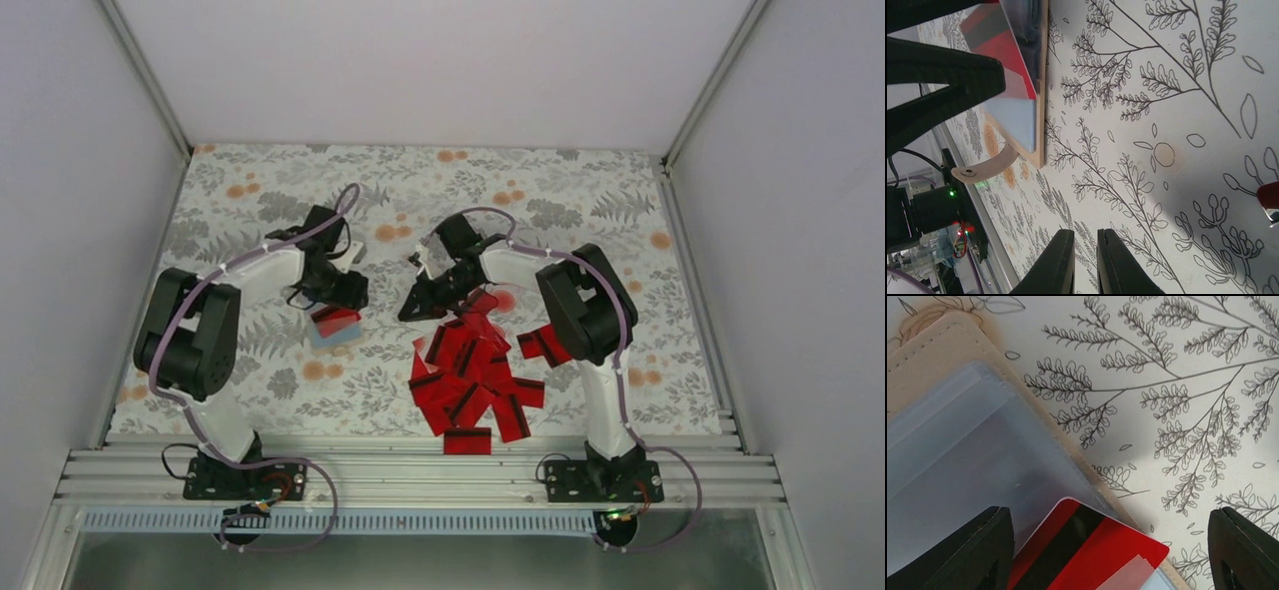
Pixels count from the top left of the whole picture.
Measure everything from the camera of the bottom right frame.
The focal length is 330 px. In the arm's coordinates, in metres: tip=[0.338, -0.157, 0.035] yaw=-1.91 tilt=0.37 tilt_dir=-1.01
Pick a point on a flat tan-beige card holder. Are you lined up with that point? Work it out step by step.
Flat tan-beige card holder: at (896, 399)
Going straight down, the gripper lands at: (1095, 489)
Error right in the picture ~ -0.063 m
Error up in the picture ~ 0.036 m
Picture right, in the arm's axes = (cos(yaw), sin(yaw)) = (cos(-1.91), sin(-1.91)) = (-0.333, -0.943)
Picture up, in the arm's axes = (-sin(yaw), cos(yaw)) = (0.943, -0.333)
Move = error right * picture right + error up * picture up = -0.063 * (-0.333, -0.943) + 0.036 * (0.943, -0.333) = (0.055, 0.047) m
Target = tip + move = (0.338, -0.157) + (0.055, 0.047) = (0.393, -0.110) m
Length of the move = sqrt(0.055**2 + 0.047**2) = 0.072 m
Lined up (within 0.02 m)? 0.072 >= 0.02, so no
